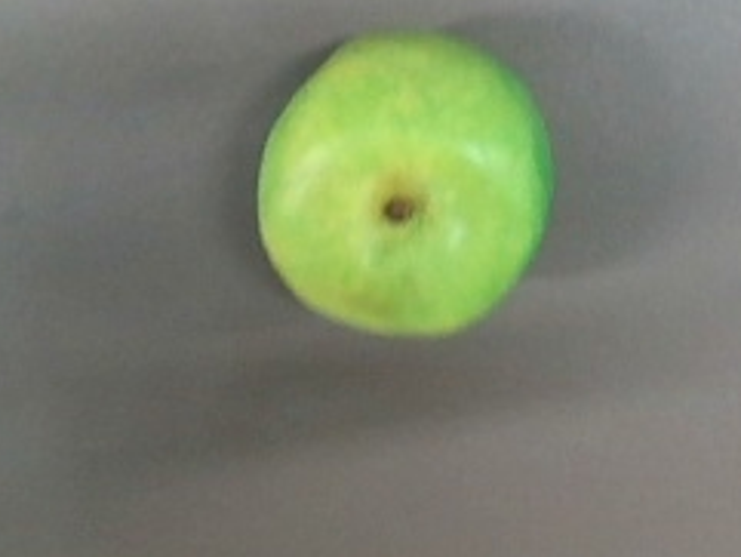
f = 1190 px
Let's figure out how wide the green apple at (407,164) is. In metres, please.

around 0.075 metres

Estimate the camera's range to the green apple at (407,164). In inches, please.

around 11.6 inches

